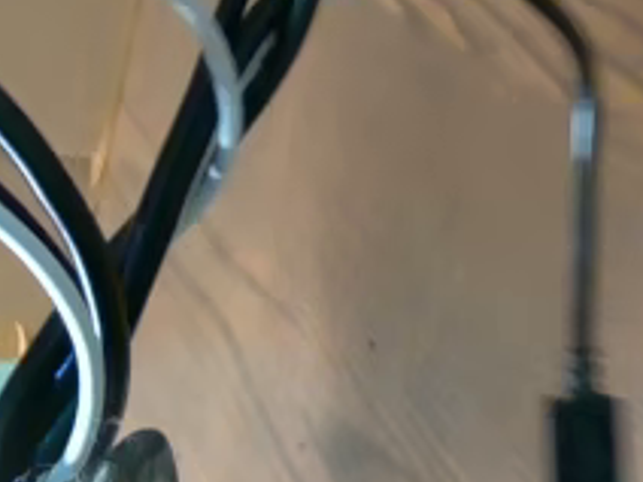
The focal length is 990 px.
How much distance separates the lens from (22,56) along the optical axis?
0.871m

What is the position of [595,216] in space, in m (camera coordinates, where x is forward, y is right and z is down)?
(0.347, 0.099, -0.009)

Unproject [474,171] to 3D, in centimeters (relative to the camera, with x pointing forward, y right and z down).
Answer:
(41.6, 6.6, -3.0)

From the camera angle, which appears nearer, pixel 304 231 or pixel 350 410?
pixel 350 410

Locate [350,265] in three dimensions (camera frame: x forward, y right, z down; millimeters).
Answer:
(509, 16, 12)

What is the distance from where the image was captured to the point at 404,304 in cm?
46.1

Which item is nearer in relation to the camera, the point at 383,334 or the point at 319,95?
the point at 383,334

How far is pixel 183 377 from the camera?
2.356 feet

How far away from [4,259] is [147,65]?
0.782 feet

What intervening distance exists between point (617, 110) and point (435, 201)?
0.390 feet

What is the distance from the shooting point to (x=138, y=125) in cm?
86.0

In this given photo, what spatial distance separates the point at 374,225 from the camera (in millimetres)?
489

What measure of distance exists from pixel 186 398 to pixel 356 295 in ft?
0.815

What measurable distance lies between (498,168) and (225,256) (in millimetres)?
293

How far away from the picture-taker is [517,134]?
0.391 metres

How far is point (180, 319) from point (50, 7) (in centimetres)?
31.5

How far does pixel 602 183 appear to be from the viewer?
34.5 cm

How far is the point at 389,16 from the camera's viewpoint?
19.21 inches

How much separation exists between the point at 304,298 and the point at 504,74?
0.664 ft

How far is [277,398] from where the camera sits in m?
0.578
